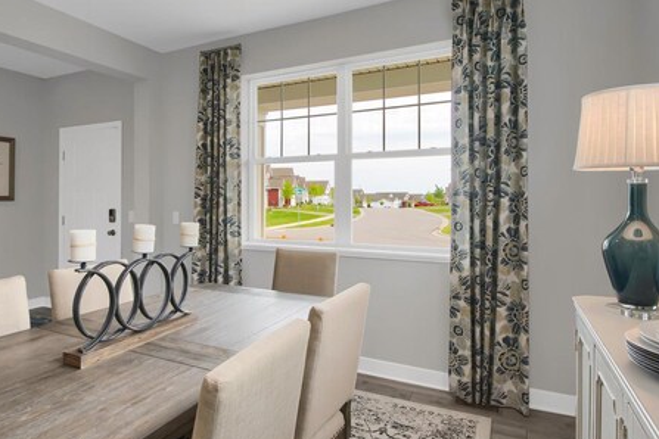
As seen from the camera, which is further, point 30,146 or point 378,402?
point 30,146

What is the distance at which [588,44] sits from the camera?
2705 millimetres

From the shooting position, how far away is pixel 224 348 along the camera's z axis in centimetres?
160

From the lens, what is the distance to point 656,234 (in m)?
1.56

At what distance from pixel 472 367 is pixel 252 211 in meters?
2.04

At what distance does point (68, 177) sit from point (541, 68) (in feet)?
15.2

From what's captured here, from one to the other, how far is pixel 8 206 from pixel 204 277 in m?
2.60

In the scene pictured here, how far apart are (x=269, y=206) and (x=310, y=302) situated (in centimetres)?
172

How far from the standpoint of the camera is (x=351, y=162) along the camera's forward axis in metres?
3.48

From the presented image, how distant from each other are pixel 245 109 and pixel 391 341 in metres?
2.20

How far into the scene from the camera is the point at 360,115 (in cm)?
346

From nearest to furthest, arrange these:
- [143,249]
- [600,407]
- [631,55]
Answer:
[600,407], [143,249], [631,55]

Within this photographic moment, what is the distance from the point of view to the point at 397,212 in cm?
339

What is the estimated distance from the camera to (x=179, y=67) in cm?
391

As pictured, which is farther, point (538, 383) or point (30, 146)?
point (30, 146)

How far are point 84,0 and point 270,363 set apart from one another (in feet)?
9.82

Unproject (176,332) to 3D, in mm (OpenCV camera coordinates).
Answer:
(-617, 449, 1753)

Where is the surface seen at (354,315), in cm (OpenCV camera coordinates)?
(8, 35, 169)

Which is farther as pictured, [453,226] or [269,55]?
[269,55]

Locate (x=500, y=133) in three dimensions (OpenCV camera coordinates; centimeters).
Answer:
(103, -54, 284)

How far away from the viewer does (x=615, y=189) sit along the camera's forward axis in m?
2.71

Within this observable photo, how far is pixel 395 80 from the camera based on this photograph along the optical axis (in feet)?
10.9

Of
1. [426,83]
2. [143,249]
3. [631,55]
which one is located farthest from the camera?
[426,83]
